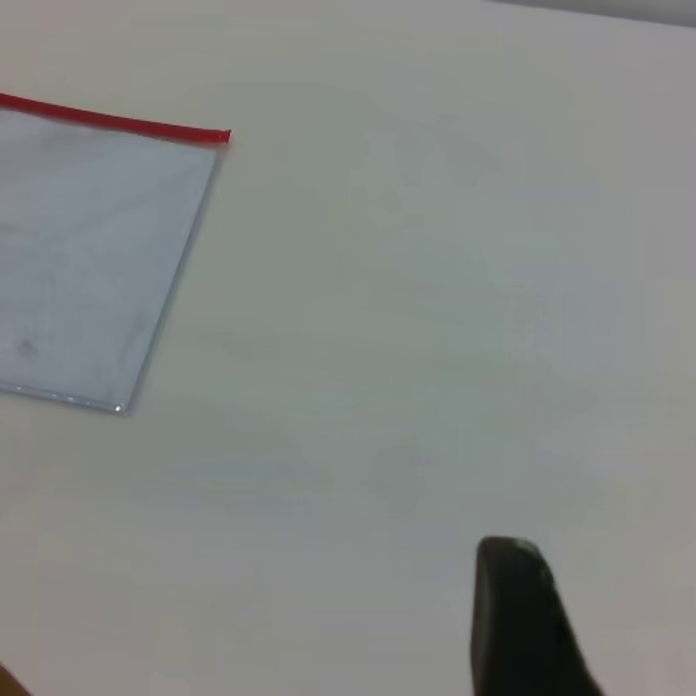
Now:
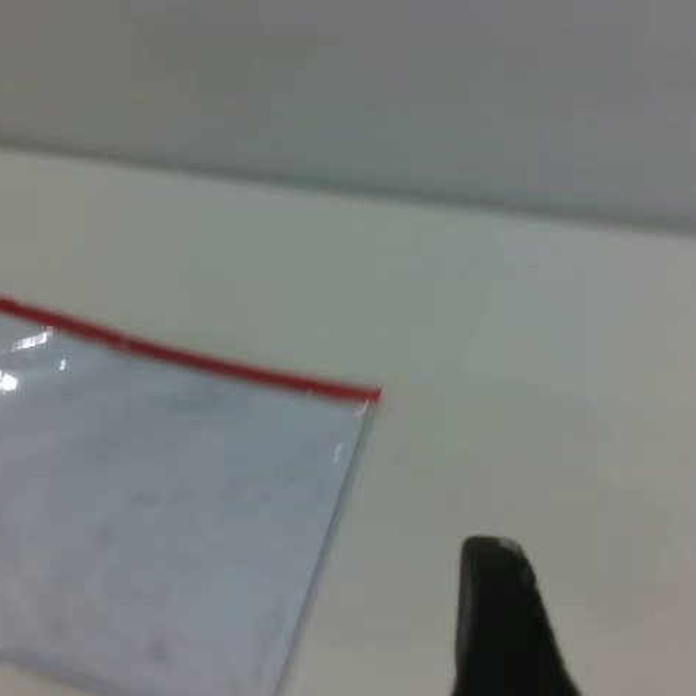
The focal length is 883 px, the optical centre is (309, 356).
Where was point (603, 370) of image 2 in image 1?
[430, 119]
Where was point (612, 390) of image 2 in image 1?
[436, 135]
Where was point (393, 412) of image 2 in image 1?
[242, 154]
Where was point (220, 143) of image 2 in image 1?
out of view
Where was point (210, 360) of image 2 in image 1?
[63, 109]
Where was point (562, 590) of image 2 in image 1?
[389, 289]
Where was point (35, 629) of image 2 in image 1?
out of view
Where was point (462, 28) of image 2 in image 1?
out of view
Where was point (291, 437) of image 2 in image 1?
[146, 174]
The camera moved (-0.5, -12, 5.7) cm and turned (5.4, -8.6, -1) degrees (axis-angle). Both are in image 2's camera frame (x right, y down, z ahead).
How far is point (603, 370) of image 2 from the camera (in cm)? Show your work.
Match in image 1: (430, 119)
Lens distortion: small
Without the rotation = (430, 119) rotated by (-5.4, 8.6, 1) degrees = (568, 204)
Disparity in y = 204 - 370 = -166 px
Pixels from centre = 204 - 356 = -152 px
Depth = (focal length * move down - pixels from centre * move ahead) / disparity = (883 * (-12) - (-152) * 5.7) / (-166) = (-10596 - (-866.4)) / (-166) = -9729.6 / (-166) = 58.6 cm
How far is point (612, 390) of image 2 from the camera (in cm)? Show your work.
Match in image 1: (436, 135)
Lens distortion: small
Without the rotation = (436, 135) rotated by (-5.4, 8.6, 1) degrees = (575, 219)
Disparity in y = 219 - 390 = -171 px
Pixels from centre = 219 - 356 = -137 px
Depth = (focal length * move down - pixels from centre * move ahead) / disparity = (883 * (-12) - (-137) * 5.7) / (-171) = (-10596 - (-780.9)) / (-171) = -9815.1 / (-171) = 57.4 cm
